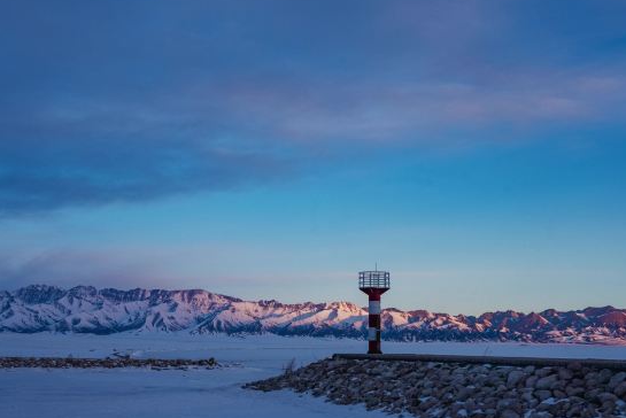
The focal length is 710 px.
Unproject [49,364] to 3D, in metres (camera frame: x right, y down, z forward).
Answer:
(-18.39, 10.89, 49.22)

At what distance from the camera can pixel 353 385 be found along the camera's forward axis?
83.7ft

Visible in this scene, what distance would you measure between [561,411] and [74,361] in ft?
147

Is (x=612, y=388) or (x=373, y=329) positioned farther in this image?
(x=373, y=329)

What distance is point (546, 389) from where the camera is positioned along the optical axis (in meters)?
16.9

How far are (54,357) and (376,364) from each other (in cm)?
4071

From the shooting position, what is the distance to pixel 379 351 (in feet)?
110

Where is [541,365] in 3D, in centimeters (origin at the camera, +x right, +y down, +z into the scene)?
(624, 428, 1914)

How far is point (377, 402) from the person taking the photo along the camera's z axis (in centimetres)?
2204

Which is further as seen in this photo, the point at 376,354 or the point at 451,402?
the point at 376,354

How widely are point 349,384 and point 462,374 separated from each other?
19.6 ft

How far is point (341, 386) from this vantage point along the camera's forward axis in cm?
2612

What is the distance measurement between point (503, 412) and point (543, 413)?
1174mm

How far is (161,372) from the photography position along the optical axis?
147 feet

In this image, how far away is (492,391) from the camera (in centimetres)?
1837

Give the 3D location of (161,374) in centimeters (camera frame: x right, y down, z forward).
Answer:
(-921, 1009, 4272)

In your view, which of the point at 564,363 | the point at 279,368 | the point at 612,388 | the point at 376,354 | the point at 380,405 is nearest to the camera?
the point at 612,388

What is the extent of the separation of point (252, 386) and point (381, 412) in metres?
12.9

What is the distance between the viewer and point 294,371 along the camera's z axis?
1285 inches

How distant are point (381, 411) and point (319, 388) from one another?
6388 mm

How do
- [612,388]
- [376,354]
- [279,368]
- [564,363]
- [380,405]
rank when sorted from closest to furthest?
1. [612,388]
2. [564,363]
3. [380,405]
4. [376,354]
5. [279,368]

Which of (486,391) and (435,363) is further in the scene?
(435,363)

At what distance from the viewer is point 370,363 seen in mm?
28400
